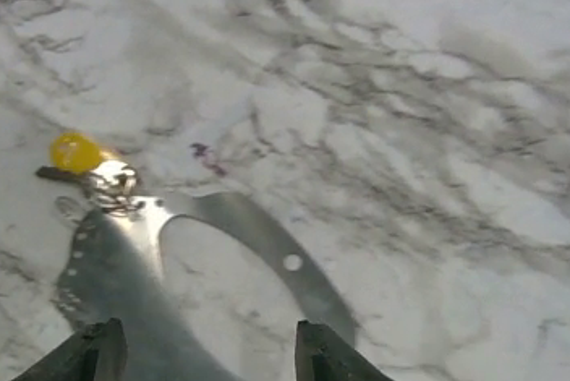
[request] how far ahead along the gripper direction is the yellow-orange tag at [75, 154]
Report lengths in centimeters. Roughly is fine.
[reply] 18
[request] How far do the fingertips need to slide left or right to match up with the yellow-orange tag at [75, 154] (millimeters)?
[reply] left by 76
